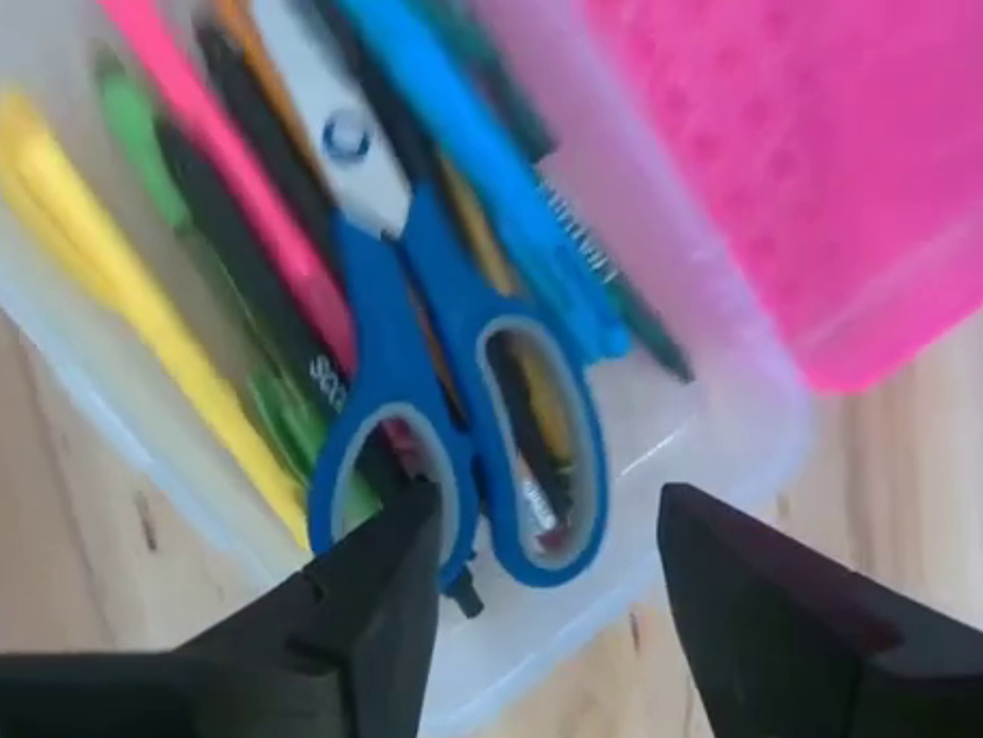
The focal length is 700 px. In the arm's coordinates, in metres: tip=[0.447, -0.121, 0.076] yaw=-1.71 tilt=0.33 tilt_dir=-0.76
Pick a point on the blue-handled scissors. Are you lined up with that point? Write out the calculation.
Blue-handled scissors: at (439, 388)
Where the gripper would land: (480, 448)
Error right in the picture ≈ -0.010 m
Error up in the picture ≈ 0.014 m
Picture right, in the arm's axes = (cos(yaw), sin(yaw)) = (cos(-1.71), sin(-1.71)) = (-0.139, -0.990)
Picture up, in the arm's axes = (-sin(yaw), cos(yaw)) = (0.990, -0.139)
Move = error right · picture right + error up · picture up = -0.010 · (-0.139, -0.990) + 0.014 · (0.990, -0.139) = (0.015, 0.008) m
Goal = tip + move = (0.447, -0.121) + (0.015, 0.008) = (0.462, -0.113) m
Length of the move = √(0.015² + 0.008²) = 0.017 m
Lined up (within 0.02 m)? 0.017 < 0.02, so yes
